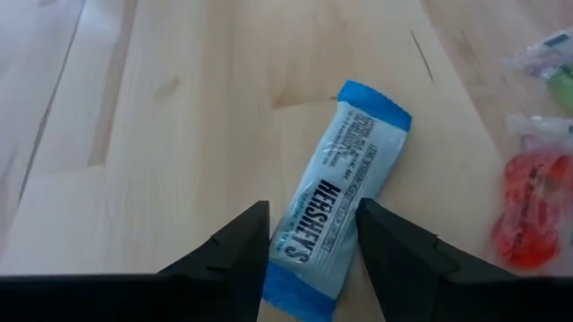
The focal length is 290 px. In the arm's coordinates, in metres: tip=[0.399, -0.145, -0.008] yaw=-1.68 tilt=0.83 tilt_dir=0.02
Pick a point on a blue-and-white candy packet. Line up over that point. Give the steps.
Blue-and-white candy packet: at (345, 193)
Where the gripper would land: (315, 214)
Offset right in the picture ≈ 0.011 m
Offset up in the picture ≈ 0.003 m
Picture right, in the arm's axes = (cos(yaw), sin(yaw)) = (cos(-1.68), sin(-1.68)) = (-0.109, -0.994)
Picture up, in the arm's axes = (-sin(yaw), cos(yaw)) = (0.994, -0.109)
Move = offset right × picture right + offset up × picture up = 0.011 × (-0.109, -0.994) + 0.003 × (0.994, -0.109) = (0.002, -0.011) m
New position = tip + move = (0.399, -0.145) + (0.002, -0.011) = (0.401, -0.156) m
Length of the move = √(0.002² + (-0.011)²) = 0.011 m
Lined up already (within 0.02 m)? 0.011 < 0.02, so yes
